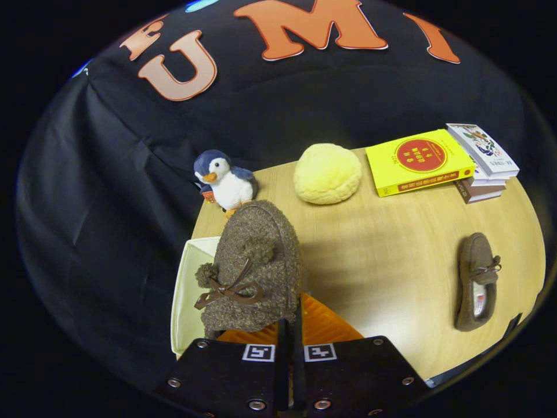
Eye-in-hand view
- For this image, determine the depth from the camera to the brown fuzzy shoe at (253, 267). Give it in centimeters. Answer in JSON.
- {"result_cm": 12.8}
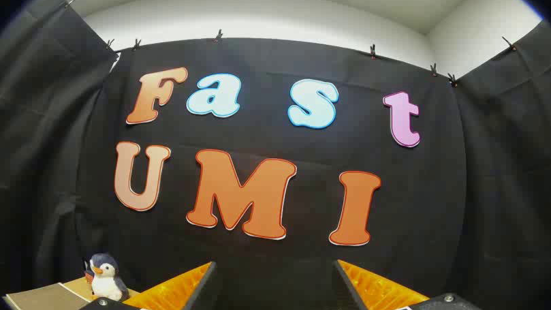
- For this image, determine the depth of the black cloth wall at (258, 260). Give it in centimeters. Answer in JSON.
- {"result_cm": 73.6}
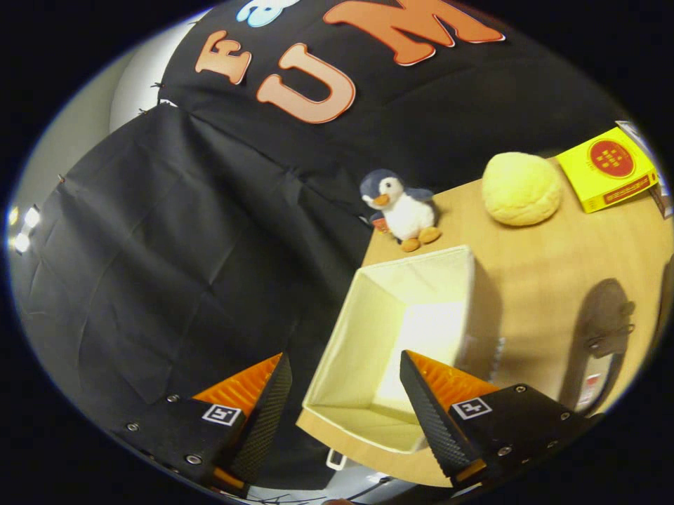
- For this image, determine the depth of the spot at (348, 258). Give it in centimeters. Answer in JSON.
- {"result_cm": 100.1}
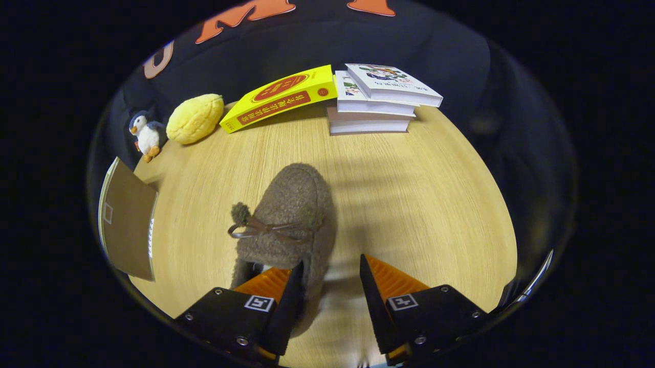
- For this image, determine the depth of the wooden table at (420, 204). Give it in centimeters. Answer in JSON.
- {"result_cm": 20.5}
